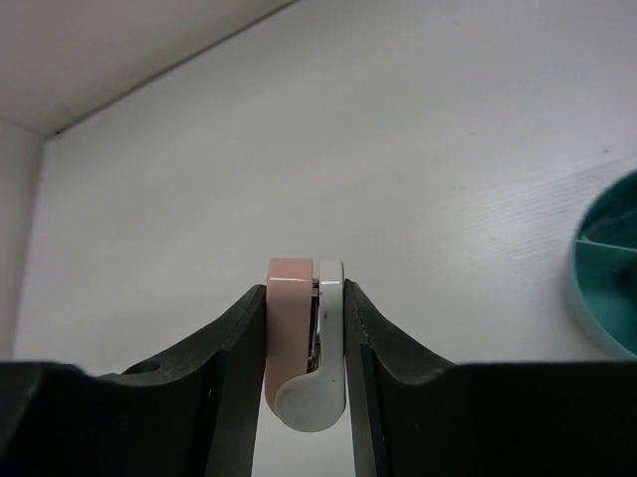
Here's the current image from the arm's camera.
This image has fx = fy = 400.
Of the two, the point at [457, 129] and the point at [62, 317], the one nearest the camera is the point at [457, 129].
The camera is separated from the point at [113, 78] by 0.736 meters.
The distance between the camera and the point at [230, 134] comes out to 0.586 meters.
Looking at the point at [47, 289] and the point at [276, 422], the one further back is the point at [47, 289].
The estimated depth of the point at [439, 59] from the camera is 0.464 meters.
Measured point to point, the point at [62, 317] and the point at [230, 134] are 0.417 meters apart.
